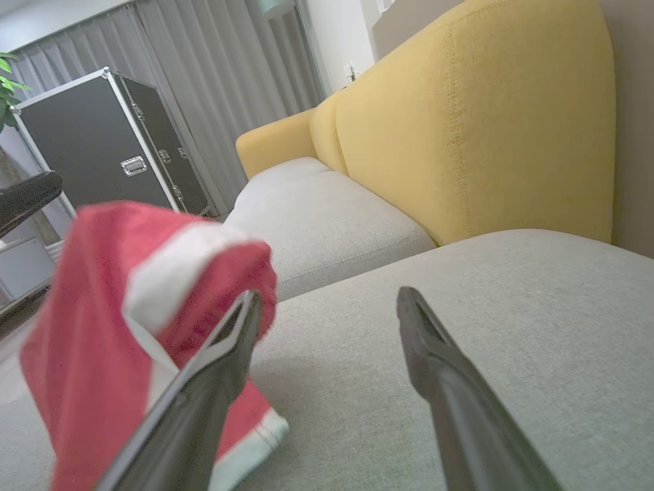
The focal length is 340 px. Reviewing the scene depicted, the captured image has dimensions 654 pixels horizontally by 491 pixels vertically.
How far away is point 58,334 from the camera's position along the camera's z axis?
0.202m

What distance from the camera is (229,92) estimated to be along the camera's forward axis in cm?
334.7

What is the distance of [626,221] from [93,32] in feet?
13.302

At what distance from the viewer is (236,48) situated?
10.672ft

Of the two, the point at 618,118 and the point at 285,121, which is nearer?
the point at 618,118

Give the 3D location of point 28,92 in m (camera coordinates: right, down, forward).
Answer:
(-2.739, -1.408, 3.073)

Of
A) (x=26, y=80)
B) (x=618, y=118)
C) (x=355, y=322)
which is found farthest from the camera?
(x=26, y=80)

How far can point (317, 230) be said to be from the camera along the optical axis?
765 millimetres

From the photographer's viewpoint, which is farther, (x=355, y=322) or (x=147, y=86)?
(x=147, y=86)

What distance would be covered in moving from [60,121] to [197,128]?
130.7 cm

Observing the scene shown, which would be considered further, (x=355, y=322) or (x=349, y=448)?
(x=355, y=322)

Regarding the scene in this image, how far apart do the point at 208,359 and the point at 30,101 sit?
117.57 inches

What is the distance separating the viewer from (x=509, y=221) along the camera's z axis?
1.935 ft

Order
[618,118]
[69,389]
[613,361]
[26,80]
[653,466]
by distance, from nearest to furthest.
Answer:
1. [653,466]
2. [69,389]
3. [613,361]
4. [618,118]
5. [26,80]

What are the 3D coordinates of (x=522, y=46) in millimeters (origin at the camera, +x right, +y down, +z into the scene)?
(286, -292, 509)

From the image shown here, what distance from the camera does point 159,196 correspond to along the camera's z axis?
8.100 feet

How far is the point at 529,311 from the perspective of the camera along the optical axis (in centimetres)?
28.6

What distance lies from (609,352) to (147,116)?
2.992 metres

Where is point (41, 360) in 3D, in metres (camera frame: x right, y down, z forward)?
(-0.182, 0.073, 0.203)

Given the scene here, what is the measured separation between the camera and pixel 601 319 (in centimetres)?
25.5

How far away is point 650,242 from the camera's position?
579mm

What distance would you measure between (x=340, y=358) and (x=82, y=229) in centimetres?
21.9

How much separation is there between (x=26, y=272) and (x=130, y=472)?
3.093 meters
